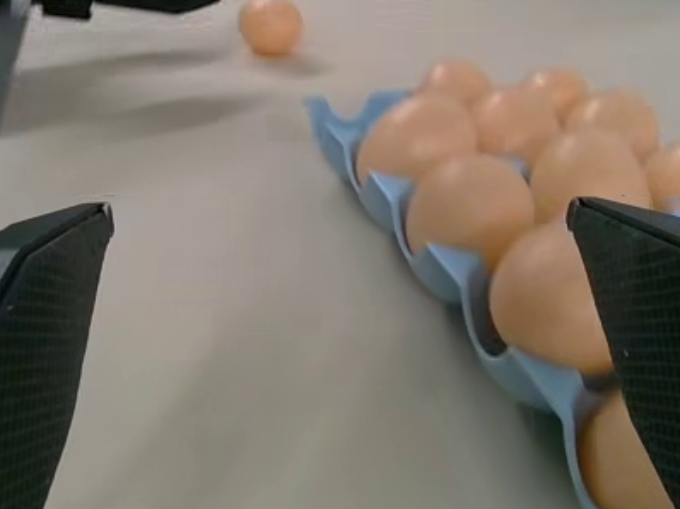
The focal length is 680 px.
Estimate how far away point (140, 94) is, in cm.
37.3
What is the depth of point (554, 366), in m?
0.166
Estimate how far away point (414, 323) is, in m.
0.223
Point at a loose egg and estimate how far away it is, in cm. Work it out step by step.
Location: (270, 23)
Edges: (240, 26), (303, 26)
Apparent span = 303 - 240 = 63 px
True span ≈ 4.2 cm
Distance = focal length * true span / apparent span = 680 * 4.2 / 63 = 45.3 cm
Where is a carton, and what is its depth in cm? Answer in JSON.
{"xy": [450, 272], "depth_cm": 20.0}
